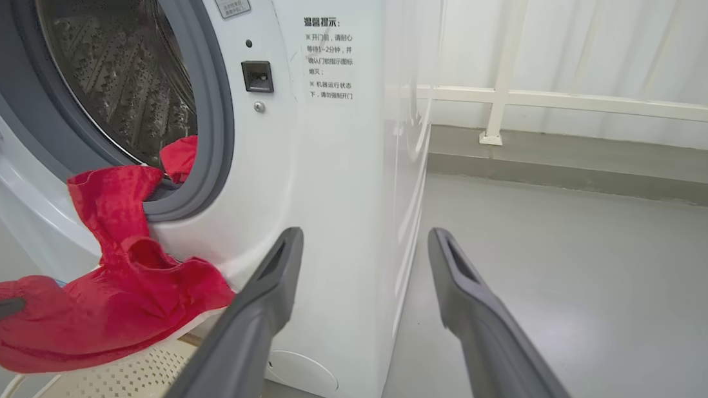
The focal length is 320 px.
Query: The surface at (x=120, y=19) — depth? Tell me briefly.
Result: Maybe 50.8 centimetres.
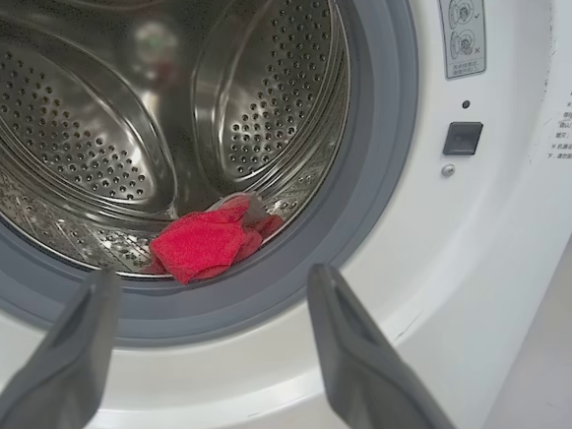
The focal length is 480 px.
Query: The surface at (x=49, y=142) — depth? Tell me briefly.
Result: Maybe 60.6 centimetres.
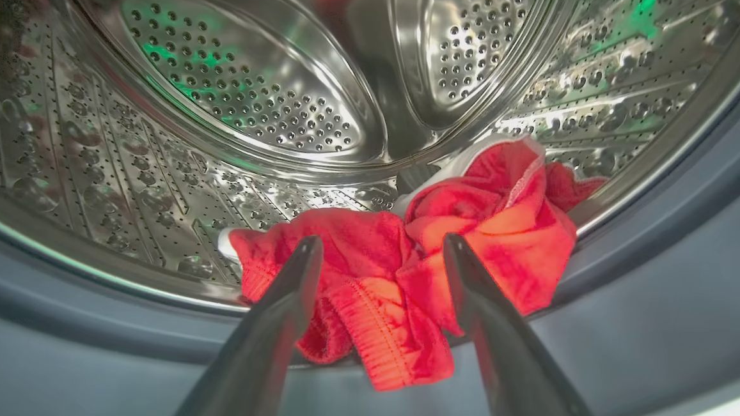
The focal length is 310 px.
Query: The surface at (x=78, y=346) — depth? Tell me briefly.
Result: Maybe 13.7 centimetres.
